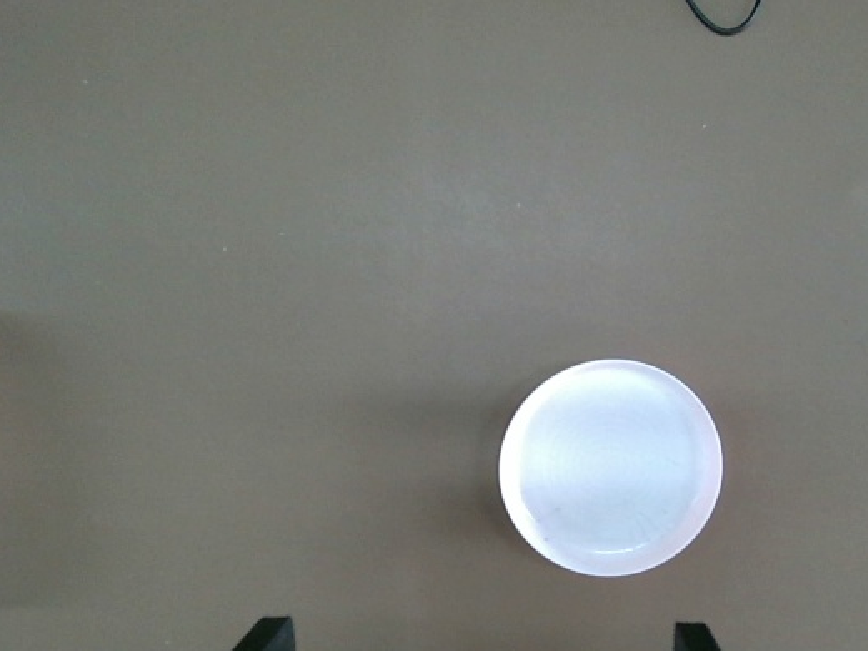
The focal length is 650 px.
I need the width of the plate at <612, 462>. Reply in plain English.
Measured across, the plate at <612, 462> comes to 7.3 inches.
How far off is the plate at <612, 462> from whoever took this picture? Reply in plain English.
The plate at <612, 462> is at a depth of 21.6 inches.
